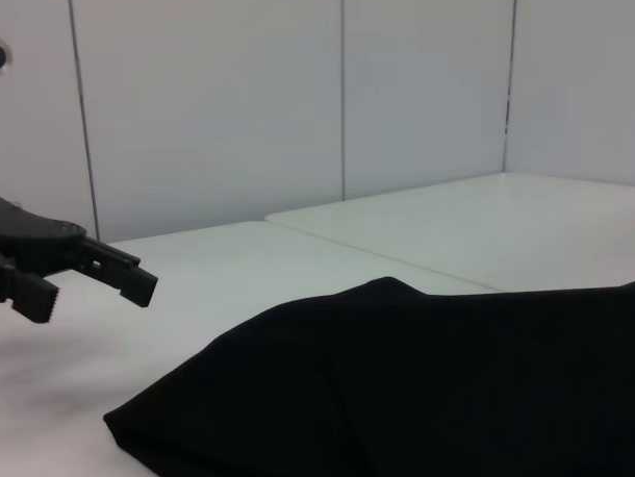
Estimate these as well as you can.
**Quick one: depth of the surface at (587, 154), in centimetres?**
113.3cm.

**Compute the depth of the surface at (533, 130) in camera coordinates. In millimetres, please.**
1205mm.

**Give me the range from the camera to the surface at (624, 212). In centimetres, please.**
90.1cm.

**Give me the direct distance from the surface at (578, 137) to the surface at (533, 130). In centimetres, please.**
9.0cm.

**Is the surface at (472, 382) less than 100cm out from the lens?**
Yep.

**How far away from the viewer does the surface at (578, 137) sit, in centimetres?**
114.0cm.

